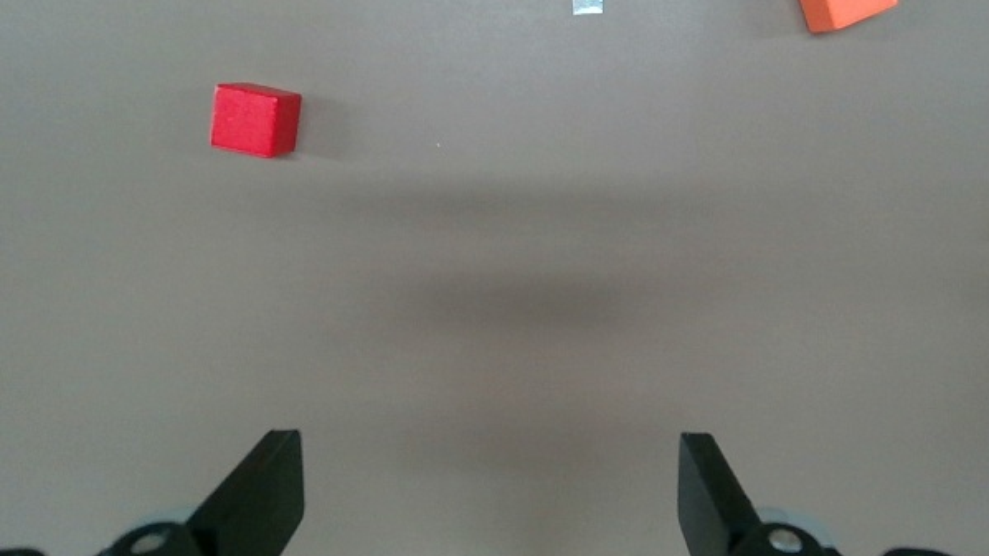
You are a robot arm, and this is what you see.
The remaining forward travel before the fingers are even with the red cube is 34 cm.
